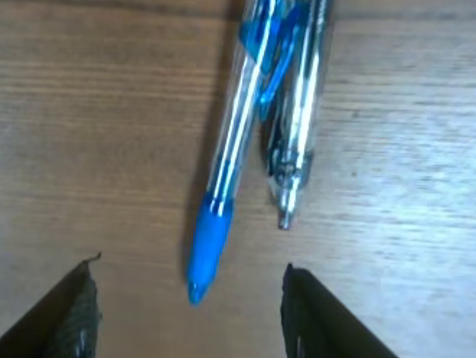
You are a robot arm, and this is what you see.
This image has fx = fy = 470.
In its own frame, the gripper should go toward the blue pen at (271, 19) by 2.1 cm right and 4.3 cm up.
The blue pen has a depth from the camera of 12.6 cm.
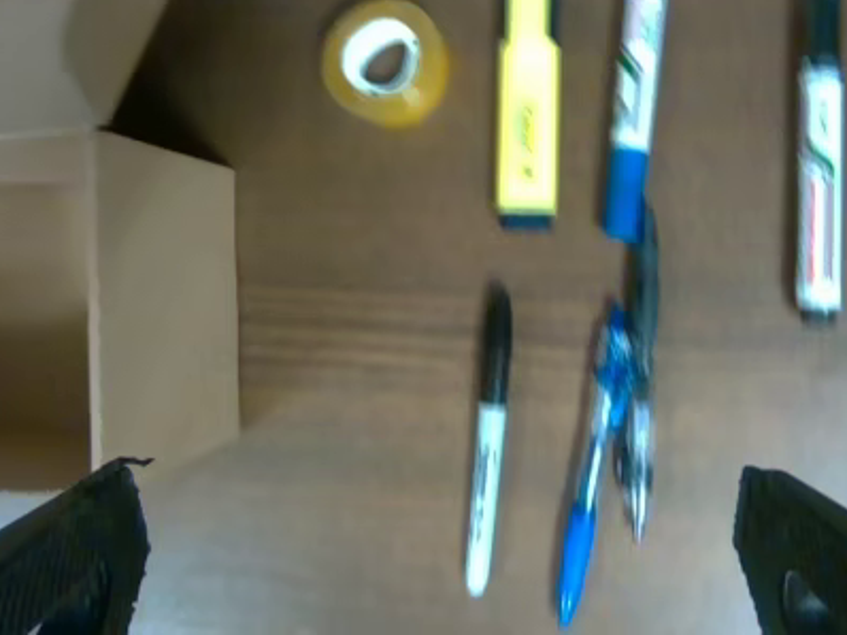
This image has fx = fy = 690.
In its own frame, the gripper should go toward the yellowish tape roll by 3.1 cm left and 3.3 cm up.
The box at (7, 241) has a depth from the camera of 37.9 cm.
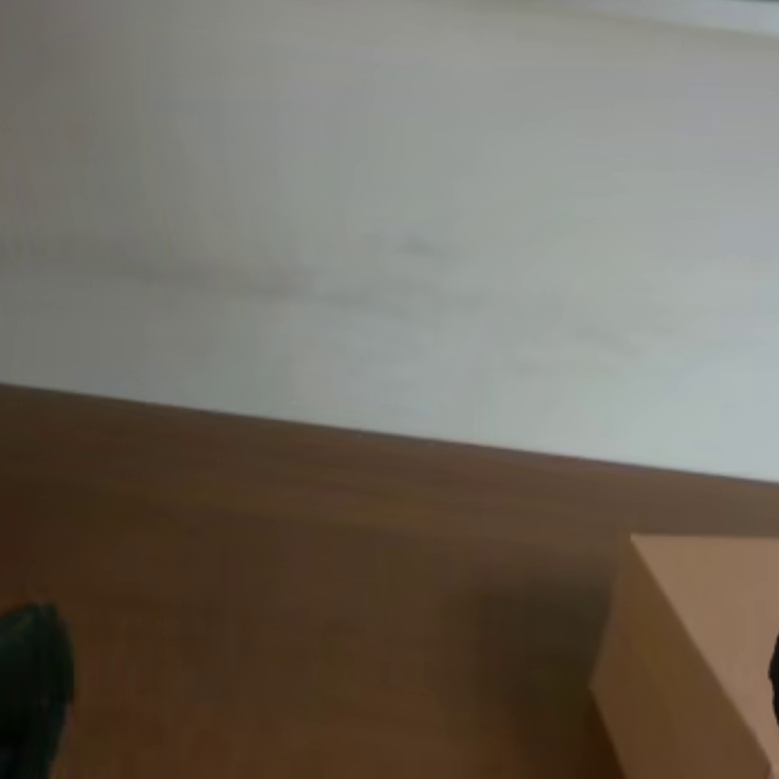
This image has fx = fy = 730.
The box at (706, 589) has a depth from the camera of 32.8 cm.
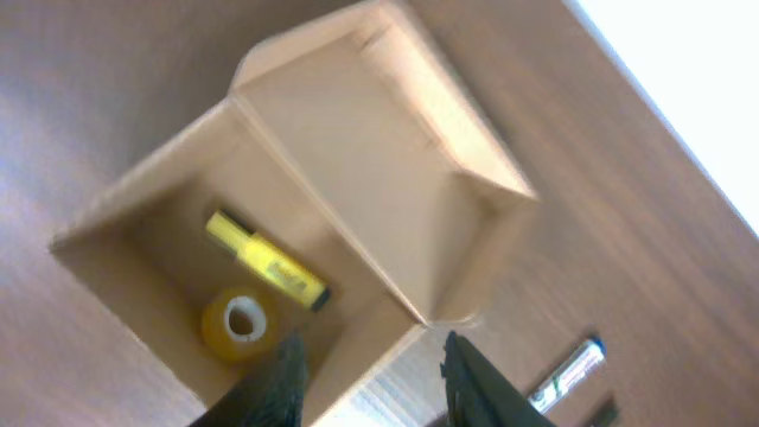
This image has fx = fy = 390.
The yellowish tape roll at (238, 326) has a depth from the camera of 30.7 cm.
